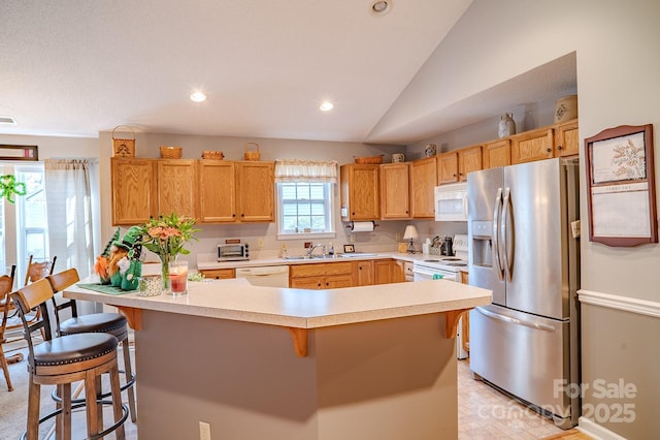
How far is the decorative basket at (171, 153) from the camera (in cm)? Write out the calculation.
Opposite edges: (159, 152), (182, 152)
Physical span ≈ 27.2 cm
Span in pixels = 182 - 159 = 23 px
Focal length ≈ 380 px
Depth = focal length × physical span / span in pixels = 380 × 27.2 / 23 = 449.4 cm
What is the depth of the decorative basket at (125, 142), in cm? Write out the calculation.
Opposite edges: (123, 125), (123, 157)
Physical span ≈ 37.7 cm
Span in pixels = 157 - 125 = 32 px
Depth = focal length × physical span / span in pixels = 380 × 37.7 / 32 = 447.7 cm
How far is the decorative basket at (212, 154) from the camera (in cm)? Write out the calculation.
Opposite edges: (201, 154), (224, 155)
Physical span ≈ 28.8 cm
Span in pixels = √((224 - 201)² + (155 - 154)²) = 23 px
Depth = focal length × physical span / span in pixels = 380 × 28.8 / 23 = 475.8 cm
